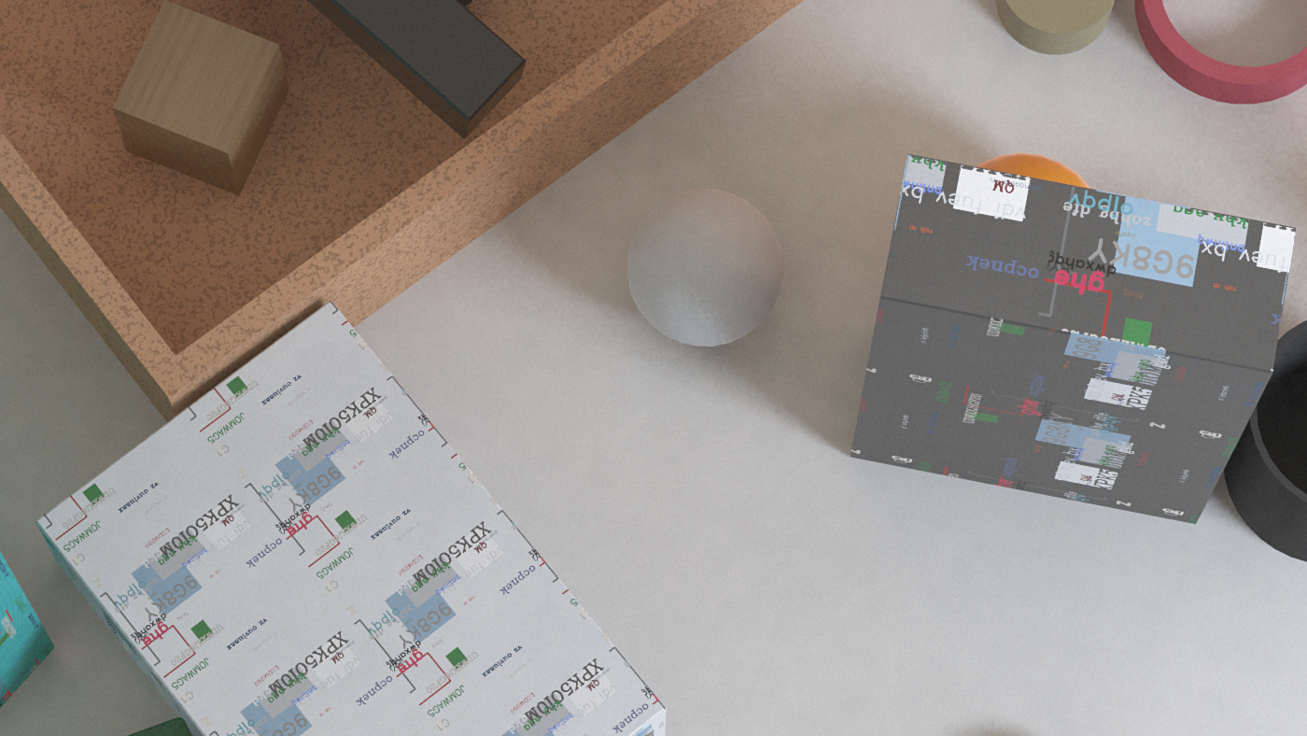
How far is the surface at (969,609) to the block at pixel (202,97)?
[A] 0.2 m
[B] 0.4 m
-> [B] 0.4 m
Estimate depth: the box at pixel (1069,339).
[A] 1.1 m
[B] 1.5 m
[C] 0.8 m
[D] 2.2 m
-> [B] 1.5 m
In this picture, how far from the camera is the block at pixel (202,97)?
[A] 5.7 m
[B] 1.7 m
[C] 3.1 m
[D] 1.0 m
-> [B] 1.7 m
